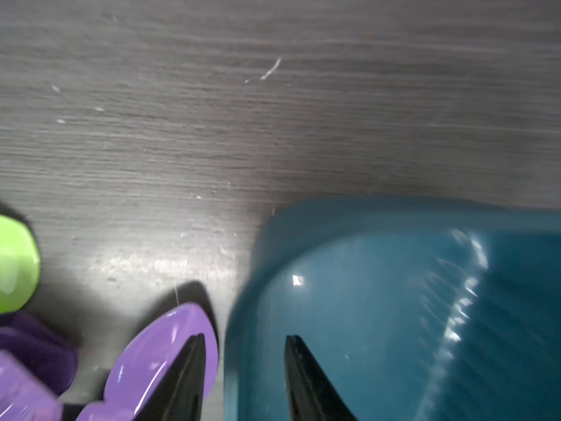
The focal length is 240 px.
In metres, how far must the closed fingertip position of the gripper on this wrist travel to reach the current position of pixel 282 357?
0.08

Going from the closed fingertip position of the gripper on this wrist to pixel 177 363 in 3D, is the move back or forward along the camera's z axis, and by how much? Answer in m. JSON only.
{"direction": "back", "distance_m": 0.017}

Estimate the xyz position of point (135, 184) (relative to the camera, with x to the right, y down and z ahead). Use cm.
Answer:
(-8.0, -1.3, 12.1)

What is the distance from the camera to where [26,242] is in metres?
0.12

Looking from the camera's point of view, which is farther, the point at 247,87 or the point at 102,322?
the point at 102,322

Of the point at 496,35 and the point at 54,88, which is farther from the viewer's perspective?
the point at 496,35

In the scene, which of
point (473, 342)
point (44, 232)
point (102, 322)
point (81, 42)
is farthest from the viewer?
point (473, 342)

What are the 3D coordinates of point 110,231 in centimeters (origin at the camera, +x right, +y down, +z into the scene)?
(-10.0, 1.1, 12.7)

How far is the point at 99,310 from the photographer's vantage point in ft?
0.46

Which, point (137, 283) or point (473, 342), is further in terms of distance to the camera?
point (473, 342)

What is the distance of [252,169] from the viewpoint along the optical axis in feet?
0.42

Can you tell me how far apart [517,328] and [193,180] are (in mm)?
196

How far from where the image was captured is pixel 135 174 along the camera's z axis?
120 millimetres

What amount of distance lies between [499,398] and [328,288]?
114mm

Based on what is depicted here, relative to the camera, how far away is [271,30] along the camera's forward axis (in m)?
0.11

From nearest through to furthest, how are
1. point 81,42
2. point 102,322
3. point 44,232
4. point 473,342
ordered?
point 81,42
point 44,232
point 102,322
point 473,342

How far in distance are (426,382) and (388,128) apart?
0.549 feet

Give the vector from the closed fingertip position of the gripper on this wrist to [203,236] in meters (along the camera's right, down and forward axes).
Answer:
(-0.034, -0.037, 0.041)

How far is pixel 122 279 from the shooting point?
137 mm

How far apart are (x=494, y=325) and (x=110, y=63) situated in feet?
0.82

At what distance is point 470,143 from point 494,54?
0.125 ft

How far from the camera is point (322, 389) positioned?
6.4 centimetres

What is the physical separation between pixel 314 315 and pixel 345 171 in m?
0.09

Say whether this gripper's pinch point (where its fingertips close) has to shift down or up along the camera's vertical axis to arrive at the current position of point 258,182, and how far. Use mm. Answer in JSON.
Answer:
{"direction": "up", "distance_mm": 66}

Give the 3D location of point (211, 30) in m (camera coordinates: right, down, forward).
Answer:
(-0.032, -0.078, 0.107)

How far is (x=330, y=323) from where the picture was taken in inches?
6.30

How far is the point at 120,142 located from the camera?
0.11 meters
